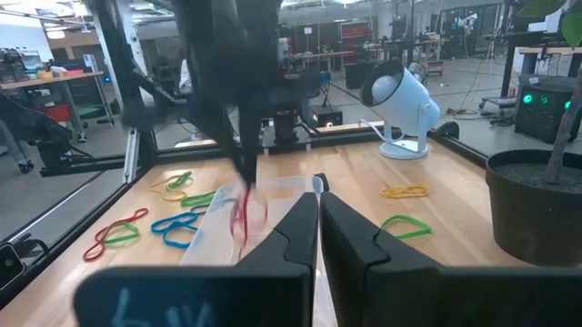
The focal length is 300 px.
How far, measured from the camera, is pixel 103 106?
13.152ft

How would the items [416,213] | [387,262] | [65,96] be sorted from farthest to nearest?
[65,96], [416,213], [387,262]

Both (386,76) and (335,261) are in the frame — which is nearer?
(335,261)

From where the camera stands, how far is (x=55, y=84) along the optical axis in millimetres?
3444

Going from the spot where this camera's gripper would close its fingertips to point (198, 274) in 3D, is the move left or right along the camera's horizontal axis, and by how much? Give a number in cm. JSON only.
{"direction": "left", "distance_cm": 2.1}

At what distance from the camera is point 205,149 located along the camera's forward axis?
0.780 metres

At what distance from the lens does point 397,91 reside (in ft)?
1.881

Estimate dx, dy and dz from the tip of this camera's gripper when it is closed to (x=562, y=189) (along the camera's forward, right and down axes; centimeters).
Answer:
(19.0, 26.7, 0.9)

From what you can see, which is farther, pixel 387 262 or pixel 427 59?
pixel 427 59

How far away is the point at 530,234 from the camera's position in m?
0.307

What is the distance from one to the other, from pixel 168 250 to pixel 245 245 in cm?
11.0

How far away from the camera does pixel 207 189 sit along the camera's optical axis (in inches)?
23.24

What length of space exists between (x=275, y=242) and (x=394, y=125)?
629 millimetres

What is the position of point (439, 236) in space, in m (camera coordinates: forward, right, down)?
(0.383, 0.194, 0.097)

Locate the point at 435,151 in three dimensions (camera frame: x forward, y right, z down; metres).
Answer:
(0.666, 0.326, -0.026)

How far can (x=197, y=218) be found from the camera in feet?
1.593

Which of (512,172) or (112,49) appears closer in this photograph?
(512,172)

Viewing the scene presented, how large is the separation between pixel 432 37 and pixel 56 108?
15.568ft

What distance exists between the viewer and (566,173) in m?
0.330

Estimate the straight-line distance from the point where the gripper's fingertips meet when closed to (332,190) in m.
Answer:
0.435

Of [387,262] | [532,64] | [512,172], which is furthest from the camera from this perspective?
[532,64]

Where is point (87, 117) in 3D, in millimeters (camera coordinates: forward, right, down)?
(3892, -2714, -600)

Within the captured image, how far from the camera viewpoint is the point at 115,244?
0.435m

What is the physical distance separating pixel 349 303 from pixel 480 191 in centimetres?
50.5

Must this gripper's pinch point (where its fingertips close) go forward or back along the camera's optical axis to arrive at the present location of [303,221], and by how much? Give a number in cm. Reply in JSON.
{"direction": "back", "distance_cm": 2.8}

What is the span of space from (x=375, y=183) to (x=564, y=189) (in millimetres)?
276

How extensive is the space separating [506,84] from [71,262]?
436.7 centimetres
